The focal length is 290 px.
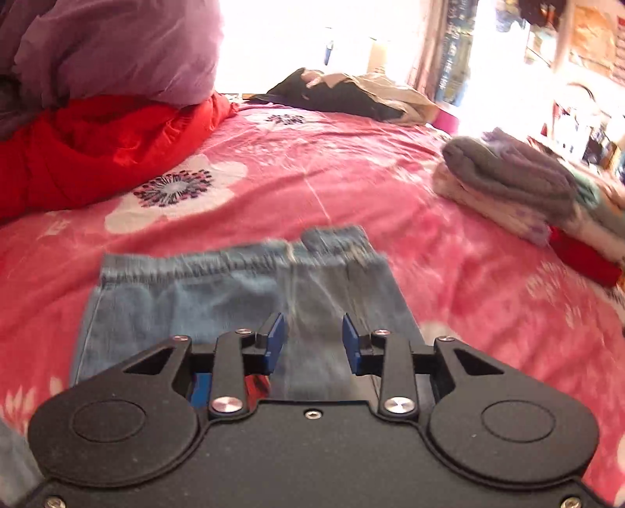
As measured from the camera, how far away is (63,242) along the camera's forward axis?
0.249 m

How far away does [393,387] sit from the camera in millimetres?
66

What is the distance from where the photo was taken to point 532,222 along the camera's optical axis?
0.379 meters

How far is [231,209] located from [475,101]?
1883 millimetres

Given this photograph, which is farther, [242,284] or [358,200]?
[358,200]

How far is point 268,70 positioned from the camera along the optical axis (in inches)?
101.07

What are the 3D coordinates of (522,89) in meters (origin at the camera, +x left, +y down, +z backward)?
(-1.196, -0.935, -1.152)

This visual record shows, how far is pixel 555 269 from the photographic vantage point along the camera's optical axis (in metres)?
0.352

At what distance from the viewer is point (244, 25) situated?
214.6cm

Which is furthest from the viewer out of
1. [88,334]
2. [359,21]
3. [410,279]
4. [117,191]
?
[359,21]

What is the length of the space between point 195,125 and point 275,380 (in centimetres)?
46.1

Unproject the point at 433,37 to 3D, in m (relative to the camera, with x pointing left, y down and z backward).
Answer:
(-0.859, -1.542, -1.541)

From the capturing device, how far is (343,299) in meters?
0.237

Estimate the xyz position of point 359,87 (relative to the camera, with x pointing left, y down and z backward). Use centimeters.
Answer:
(-14.7, -53.5, -83.4)

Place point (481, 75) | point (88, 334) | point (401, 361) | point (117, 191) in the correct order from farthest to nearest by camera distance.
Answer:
point (481, 75), point (117, 191), point (88, 334), point (401, 361)

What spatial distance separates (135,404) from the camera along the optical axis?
0.171 feet

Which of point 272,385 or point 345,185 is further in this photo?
point 345,185

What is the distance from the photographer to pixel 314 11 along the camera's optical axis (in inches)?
89.10

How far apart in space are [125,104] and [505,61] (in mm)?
1911

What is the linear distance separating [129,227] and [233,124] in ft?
1.392

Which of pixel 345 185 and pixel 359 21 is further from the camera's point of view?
pixel 359 21

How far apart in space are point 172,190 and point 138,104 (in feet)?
0.517

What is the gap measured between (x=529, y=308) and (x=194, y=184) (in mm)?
476
